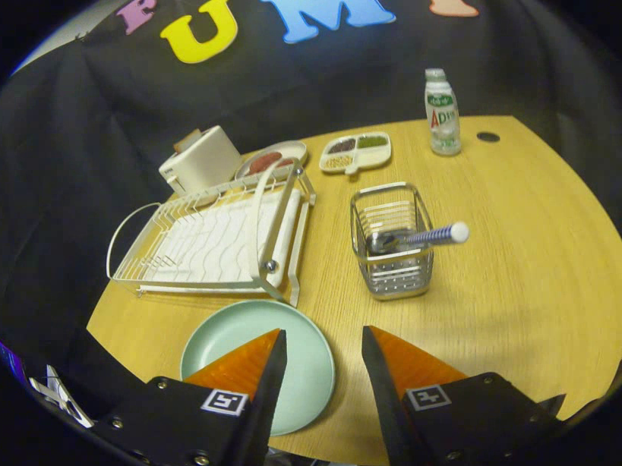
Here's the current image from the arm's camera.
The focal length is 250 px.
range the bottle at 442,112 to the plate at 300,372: 0.489 m
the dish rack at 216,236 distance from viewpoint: 0.471 m
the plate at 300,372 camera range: 0.229 m
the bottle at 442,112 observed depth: 0.339 m
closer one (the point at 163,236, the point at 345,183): the point at 345,183
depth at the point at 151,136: 0.799 m
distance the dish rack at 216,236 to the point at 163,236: 0.213 m
